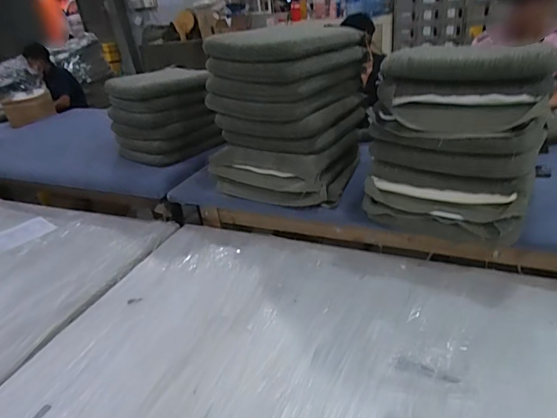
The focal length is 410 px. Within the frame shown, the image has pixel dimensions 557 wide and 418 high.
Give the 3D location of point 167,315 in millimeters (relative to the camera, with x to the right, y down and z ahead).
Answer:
(-329, 317, 1230)

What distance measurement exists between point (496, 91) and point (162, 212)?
1.32m

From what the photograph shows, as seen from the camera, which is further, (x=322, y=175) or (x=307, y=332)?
(x=322, y=175)

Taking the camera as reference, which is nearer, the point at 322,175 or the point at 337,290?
the point at 337,290

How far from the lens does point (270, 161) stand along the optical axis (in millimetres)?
1466

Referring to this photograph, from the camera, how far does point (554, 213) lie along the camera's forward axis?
49.25 inches

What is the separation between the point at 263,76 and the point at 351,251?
66.6cm

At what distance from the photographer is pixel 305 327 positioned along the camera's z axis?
1.13 metres

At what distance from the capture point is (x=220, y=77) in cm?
141.2

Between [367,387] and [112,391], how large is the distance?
619 mm

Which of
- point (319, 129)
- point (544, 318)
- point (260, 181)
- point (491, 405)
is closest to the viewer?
point (491, 405)

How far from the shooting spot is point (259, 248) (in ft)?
4.87

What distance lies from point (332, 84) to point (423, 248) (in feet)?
2.06

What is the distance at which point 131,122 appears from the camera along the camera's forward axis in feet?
6.44

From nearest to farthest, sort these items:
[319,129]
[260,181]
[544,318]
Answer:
[544,318] < [319,129] < [260,181]

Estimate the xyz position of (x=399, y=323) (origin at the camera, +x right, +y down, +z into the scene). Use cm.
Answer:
(32.2, 30.6, 109.2)

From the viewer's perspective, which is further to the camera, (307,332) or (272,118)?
(272,118)

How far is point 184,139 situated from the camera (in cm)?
187.6

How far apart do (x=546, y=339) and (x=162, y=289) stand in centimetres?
109.8

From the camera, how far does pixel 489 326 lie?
1033mm

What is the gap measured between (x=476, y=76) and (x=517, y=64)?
0.304 feet

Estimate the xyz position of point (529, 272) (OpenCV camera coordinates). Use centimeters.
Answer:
(75.4, 19.0, 121.9)

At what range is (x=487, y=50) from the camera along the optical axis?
1.02 m
